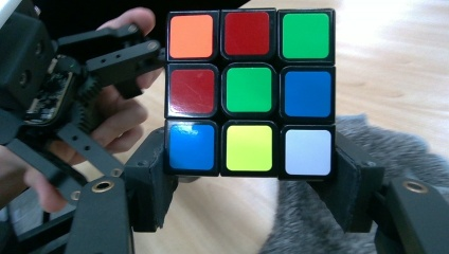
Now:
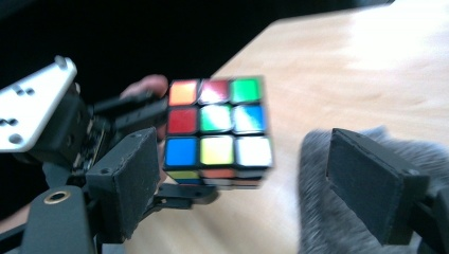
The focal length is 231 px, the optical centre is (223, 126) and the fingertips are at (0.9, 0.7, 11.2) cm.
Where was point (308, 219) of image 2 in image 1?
[287, 196]
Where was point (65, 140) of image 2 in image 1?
[17, 76]
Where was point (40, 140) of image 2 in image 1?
out of view
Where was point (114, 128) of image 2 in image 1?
[86, 71]
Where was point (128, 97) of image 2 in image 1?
[105, 29]
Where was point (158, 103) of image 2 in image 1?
[143, 42]
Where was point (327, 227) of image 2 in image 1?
[307, 204]
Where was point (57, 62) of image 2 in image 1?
out of view
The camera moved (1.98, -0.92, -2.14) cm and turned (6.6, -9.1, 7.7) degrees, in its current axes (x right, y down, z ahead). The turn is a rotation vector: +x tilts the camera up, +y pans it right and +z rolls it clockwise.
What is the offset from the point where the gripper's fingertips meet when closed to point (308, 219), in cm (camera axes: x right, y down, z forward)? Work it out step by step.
Same point in image 1: (287, 196)
Lens distortion: small
Without the rotation = (287, 196) rotated by (-6.6, 9.1, -7.7) degrees = (344, 219)
Parallax in x = 344 - 308 = 36 px
Pixels from centre = 344 - 223 = 121 px
Depth = (focal length * move right - pixels from centre * move ahead) / parallax = (231 * 1.98 - 121 * (-2.14)) / 36 = (457.38 - (-258.94)) / 36 = 716.32 / 36 = 19.9 cm
Right of the camera = (x - centre x) * depth / focal length = (308 - 223) * 19.9 / 231 = 7.3 cm
Down from the camera = (y - centre y) * depth / focal length = (219 - 126) * 19.9 / 231 = 8.0 cm
From the fingertips = (right, down, depth) - fingertips = (7.3, 8.0, 19.9) - (0.9, 0.7, 11.2) = (6.4, 7.3, 8.7) cm
Between the fingers? no
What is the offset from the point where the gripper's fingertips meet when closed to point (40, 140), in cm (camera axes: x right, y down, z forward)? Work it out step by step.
Same point in image 1: out of view, so can't triangulate
Depth by eye ≈ 14.2 cm
Right of the camera ≈ -11.4 cm
Down from the camera ≈ 0.8 cm
From the fingertips = (right, down, depth) - fingertips = (-11.4, 0.8, 14.2) - (0.9, 0.7, 11.2) = (-12.3, 0.1, 3.0) cm
Between the fingers? no
